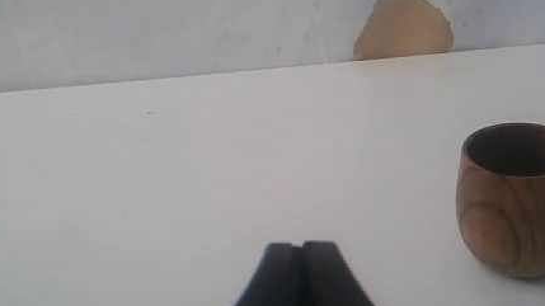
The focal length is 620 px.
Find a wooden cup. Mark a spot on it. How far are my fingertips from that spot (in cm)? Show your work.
Where the fingertips would meet: at (299, 277), depth ≈ 12.0 cm
Wooden cup: at (522, 186), depth ≈ 34.4 cm
Ahead = object depth − fingertip depth = 34.4 − 12.0 = 22.4 cm
Right of the fingertips ≈ 12.6 cm
Down from the fingertips ≈ 0.9 cm
Straight-line distance = √(ahead² + right² + down²) = √(22.4² + 12.6² + 0.9²) = 25.7 cm
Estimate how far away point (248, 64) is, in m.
0.741
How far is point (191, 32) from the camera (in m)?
0.729
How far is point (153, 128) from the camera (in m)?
0.629
